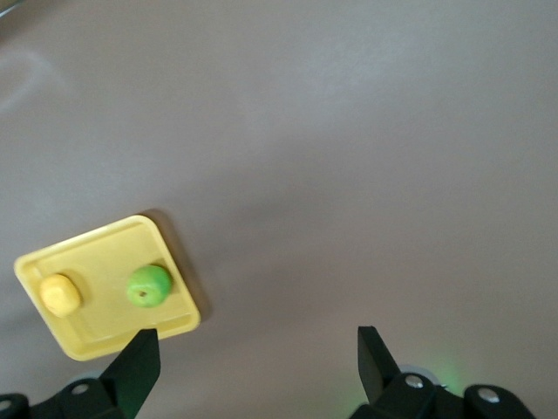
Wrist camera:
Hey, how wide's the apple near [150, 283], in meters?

0.078 m.

